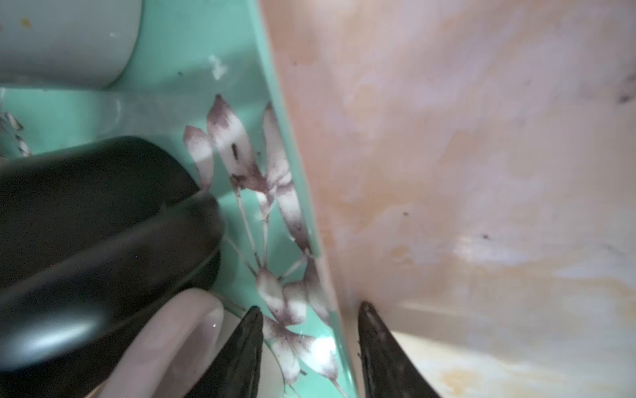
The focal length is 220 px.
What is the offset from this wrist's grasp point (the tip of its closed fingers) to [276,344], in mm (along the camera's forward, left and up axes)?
(24, 16, -27)

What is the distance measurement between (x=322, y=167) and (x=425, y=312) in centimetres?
6.6

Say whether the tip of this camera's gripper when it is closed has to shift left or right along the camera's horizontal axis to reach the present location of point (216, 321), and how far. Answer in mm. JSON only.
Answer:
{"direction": "left", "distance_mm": 43}

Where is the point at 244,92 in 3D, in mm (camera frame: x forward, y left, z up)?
(79, 23, 32)

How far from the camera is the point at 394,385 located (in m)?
0.058

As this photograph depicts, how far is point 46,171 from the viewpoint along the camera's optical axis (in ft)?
0.247

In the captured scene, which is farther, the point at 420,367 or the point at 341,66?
the point at 420,367

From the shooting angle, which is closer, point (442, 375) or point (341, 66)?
point (341, 66)

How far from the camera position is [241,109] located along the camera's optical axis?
82mm

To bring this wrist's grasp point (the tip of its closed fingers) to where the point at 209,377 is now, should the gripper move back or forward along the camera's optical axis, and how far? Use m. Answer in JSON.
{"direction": "back", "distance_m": 0.034}

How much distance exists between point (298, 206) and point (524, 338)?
9.0 centimetres

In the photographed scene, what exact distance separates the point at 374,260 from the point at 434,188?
0.034 meters

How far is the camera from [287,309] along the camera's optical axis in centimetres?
10.6

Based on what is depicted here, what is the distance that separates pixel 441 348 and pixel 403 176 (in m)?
0.069

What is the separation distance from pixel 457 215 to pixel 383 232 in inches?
0.96

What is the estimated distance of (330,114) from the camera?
75 mm

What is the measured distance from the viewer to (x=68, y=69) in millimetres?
81

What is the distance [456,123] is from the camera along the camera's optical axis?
65 millimetres

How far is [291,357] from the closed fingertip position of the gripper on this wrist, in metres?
0.040

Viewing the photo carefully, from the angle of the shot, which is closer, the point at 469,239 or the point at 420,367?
the point at 469,239

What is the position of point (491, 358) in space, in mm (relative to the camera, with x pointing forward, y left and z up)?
(83, -68, -59)

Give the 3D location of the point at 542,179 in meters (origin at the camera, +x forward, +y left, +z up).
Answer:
(0.062, -0.065, 0.002)

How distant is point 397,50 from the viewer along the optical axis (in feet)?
0.208

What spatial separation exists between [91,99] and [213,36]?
0.268 ft

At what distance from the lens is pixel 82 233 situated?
0.236 ft
